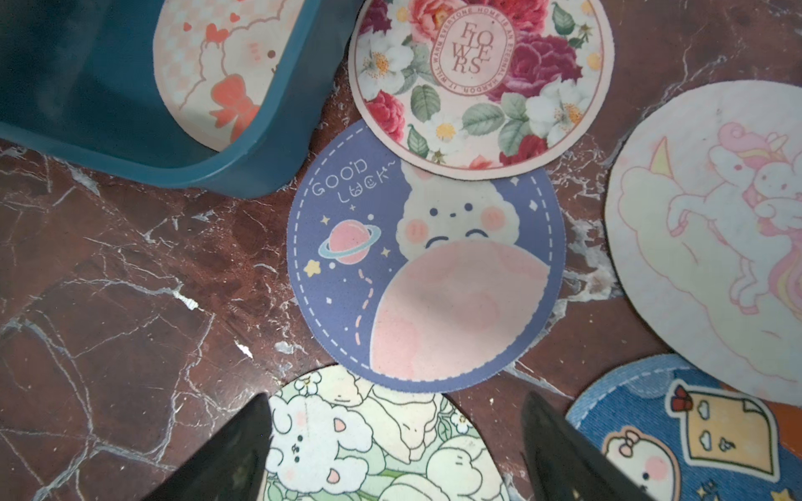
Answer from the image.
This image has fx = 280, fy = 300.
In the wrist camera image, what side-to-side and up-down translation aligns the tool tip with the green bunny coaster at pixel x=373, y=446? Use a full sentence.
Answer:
The horizontal and vertical correction to target the green bunny coaster at pixel x=373, y=446 is 1.3 centimetres left and 8.9 centimetres down.
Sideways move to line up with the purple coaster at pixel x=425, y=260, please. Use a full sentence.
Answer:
Seen from the wrist camera, the purple coaster at pixel x=425, y=260 is offset from the fingertips by 1.9 centimetres right.
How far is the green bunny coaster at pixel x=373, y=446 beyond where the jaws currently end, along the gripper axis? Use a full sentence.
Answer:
The remaining forward travel before the fingers are even with the green bunny coaster at pixel x=373, y=446 is 3.9 centimetres.
